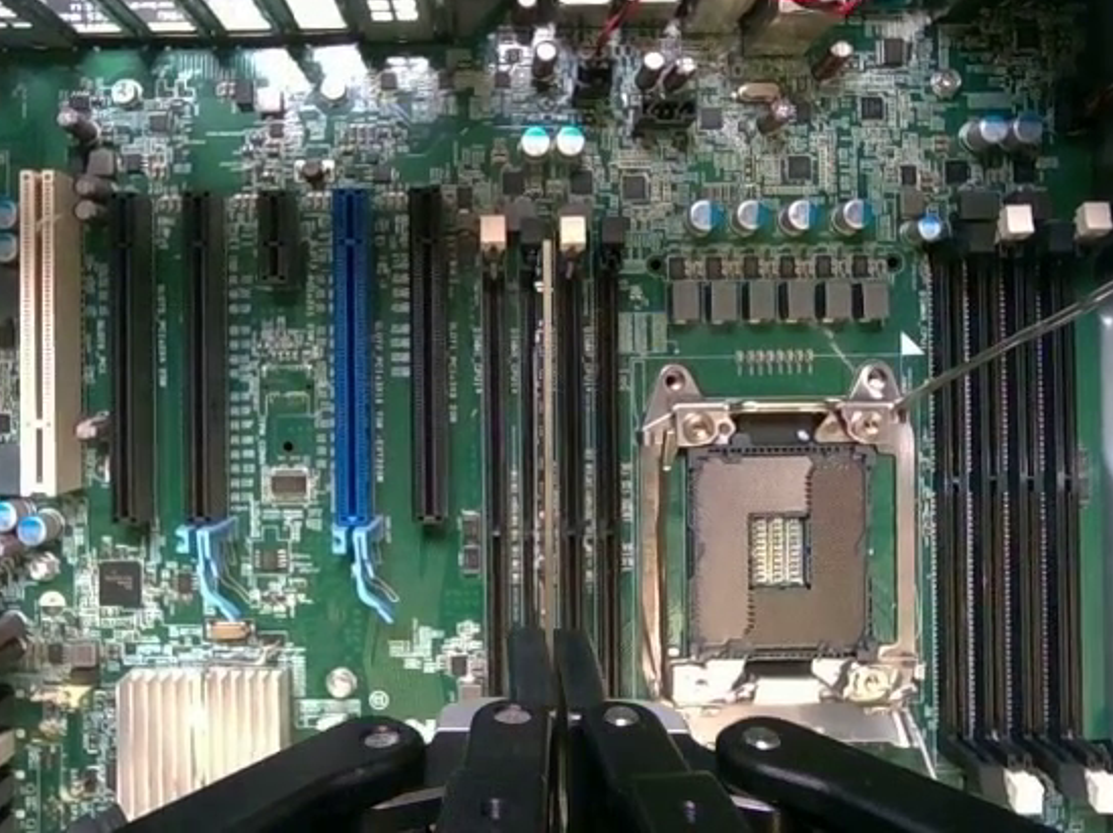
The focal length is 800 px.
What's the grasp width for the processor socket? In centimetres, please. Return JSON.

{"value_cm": 4.8}

